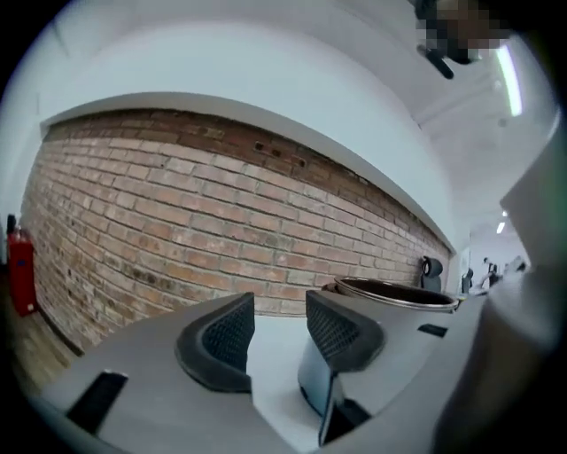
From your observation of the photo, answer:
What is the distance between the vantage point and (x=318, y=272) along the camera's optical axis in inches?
19.71

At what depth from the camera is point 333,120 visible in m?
0.433

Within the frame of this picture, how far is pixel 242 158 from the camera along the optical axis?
47.1 cm

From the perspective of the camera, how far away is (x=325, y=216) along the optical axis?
0.539 metres

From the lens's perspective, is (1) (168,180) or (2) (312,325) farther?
(1) (168,180)

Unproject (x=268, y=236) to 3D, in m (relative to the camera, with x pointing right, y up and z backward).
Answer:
(-0.036, -0.037, -0.466)

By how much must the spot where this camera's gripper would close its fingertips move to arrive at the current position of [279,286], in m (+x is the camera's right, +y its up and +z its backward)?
(-0.007, -0.165, -0.344)

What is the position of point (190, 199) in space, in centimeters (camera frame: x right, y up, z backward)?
(-30.1, 8.8, -40.8)

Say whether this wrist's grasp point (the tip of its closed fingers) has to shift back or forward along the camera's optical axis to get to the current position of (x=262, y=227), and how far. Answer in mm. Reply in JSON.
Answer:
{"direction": "forward", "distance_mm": 354}

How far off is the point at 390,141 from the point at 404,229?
1.882ft

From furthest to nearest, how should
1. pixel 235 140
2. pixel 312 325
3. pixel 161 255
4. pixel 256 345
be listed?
pixel 235 140
pixel 161 255
pixel 256 345
pixel 312 325

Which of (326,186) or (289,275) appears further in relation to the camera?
(326,186)

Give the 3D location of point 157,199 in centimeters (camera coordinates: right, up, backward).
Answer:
(-43.0, 9.1, -37.3)

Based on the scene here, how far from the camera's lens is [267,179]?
0.488m

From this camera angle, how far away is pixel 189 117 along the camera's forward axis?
42.0 cm

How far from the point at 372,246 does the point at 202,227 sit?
767 millimetres

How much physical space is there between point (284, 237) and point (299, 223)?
0.076m

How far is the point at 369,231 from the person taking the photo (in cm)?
60.7

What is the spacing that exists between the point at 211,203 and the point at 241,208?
4.14 inches

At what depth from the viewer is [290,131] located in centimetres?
44.4

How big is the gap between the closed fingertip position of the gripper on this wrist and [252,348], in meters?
0.299

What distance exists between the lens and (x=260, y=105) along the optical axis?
1.173ft

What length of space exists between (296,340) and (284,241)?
32.1 centimetres

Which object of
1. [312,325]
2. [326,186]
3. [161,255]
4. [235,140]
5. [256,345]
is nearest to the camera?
[312,325]

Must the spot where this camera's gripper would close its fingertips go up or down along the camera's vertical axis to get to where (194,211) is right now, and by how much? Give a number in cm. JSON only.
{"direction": "up", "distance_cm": 10.2}

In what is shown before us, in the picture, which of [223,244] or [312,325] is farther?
[223,244]

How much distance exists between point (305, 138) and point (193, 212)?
1.607 feet
